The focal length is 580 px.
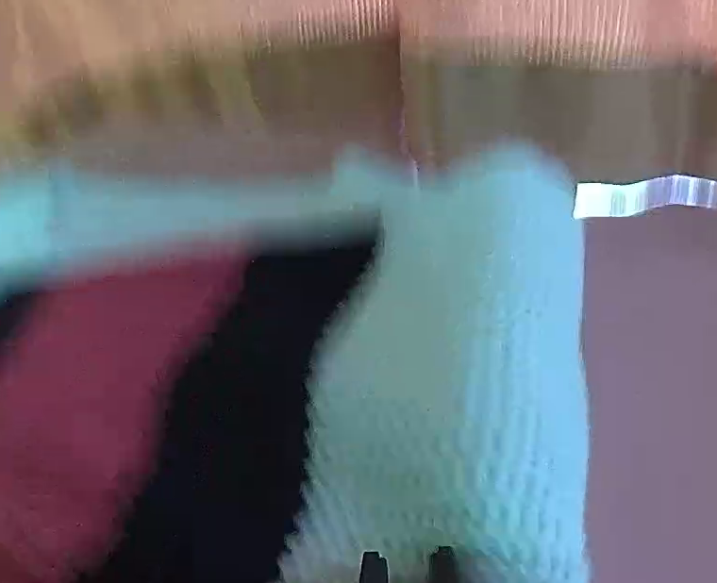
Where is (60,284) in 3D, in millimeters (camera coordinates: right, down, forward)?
(-155, -11, 278)

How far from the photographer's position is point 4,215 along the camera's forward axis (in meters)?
0.377

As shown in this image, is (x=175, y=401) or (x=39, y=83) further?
(x=39, y=83)

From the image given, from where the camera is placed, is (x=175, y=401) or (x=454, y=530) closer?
(x=454, y=530)

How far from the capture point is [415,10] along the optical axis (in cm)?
24.0

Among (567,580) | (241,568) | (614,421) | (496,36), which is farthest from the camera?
(496,36)

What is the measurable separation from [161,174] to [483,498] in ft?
1.070

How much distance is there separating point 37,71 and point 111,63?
6.3 cm

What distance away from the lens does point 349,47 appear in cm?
32.5

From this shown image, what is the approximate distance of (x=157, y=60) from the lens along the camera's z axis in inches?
13.82

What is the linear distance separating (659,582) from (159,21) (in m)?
0.381

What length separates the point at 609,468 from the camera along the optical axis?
148mm

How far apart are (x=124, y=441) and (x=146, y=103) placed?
27.9cm

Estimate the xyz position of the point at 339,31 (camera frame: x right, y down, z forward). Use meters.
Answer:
(-0.013, -0.154, 0.318)

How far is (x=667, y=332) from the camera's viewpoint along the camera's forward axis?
0.630 ft

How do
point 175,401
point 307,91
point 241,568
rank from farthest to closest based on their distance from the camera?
point 307,91 → point 175,401 → point 241,568

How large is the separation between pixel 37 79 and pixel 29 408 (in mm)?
280

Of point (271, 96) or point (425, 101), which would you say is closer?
point (425, 101)

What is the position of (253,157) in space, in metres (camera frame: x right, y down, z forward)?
(-0.067, -0.087, 0.362)

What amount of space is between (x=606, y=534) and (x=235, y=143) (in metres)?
0.327

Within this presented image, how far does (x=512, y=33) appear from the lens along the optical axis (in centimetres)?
23.2

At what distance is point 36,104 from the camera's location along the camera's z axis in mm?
378

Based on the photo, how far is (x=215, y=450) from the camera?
168mm
